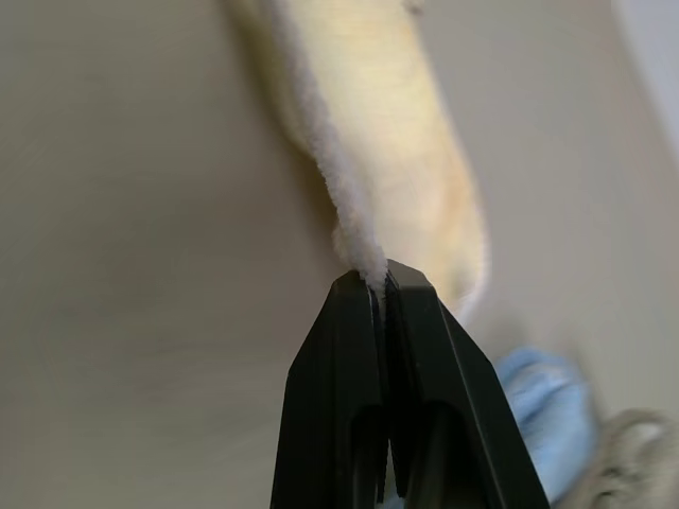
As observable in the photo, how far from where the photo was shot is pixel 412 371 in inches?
2.45

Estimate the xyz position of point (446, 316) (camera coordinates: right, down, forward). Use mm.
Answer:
(19, 11, 72)

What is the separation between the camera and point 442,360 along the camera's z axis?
64mm

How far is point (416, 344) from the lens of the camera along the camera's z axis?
0.065 meters

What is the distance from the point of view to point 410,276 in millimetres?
80

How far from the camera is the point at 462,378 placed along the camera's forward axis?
0.204 ft

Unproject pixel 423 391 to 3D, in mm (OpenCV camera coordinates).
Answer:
(13, 20, 59)

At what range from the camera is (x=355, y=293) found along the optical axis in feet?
0.249

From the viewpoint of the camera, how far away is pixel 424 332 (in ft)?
0.221

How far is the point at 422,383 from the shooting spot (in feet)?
0.197

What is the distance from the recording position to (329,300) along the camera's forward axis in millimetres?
76
